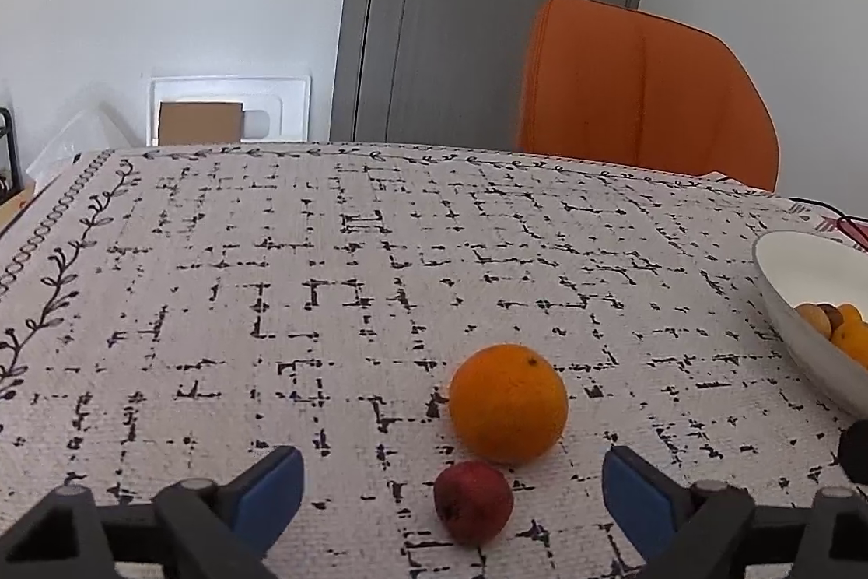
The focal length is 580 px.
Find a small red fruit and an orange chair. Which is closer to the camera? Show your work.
Small red fruit: at (473, 503), depth ≈ 15.9 cm
Orange chair: at (645, 90), depth ≈ 78.1 cm
Depths: 15.9 < 78.1
Answer: small red fruit
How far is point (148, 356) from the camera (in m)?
0.20
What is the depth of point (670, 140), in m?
0.81
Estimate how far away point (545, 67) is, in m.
0.65
